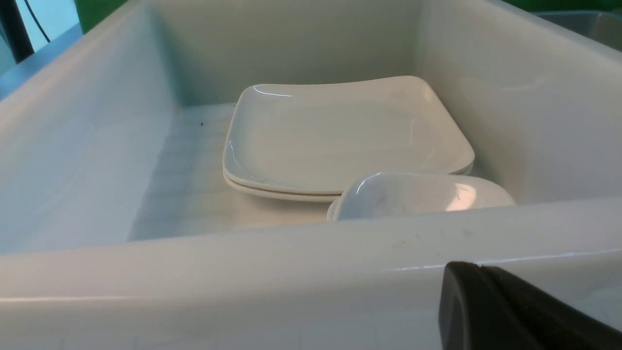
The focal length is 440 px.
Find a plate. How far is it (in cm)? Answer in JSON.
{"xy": [318, 135], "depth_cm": 48.8}
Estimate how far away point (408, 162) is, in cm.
43.1
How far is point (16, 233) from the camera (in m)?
0.24
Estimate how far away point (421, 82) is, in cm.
53.7
